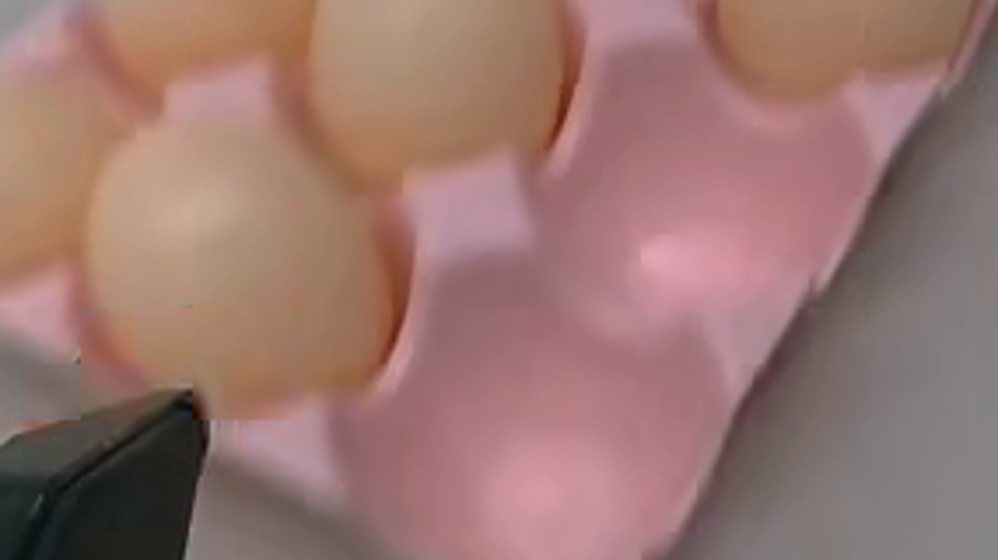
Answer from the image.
Can you tell how far the smooth pale orange egg at column 236, row 267 is from the camera? Tell me briefly. -> Maybe 175 mm.
What's the minimum gripper opening that fits around the smooth pale orange egg at column 236, row 267? Tell me briefly. -> Probably around 38 mm.
